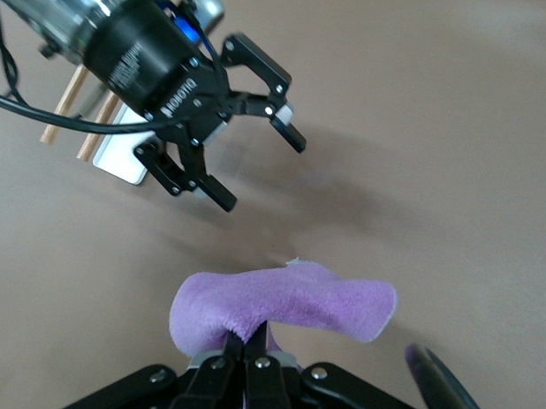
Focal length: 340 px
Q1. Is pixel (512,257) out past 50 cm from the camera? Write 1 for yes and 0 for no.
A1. 0

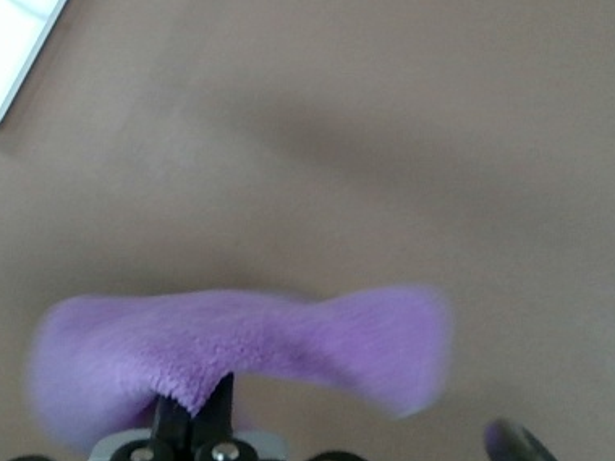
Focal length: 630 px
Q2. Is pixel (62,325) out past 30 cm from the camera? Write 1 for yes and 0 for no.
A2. 0

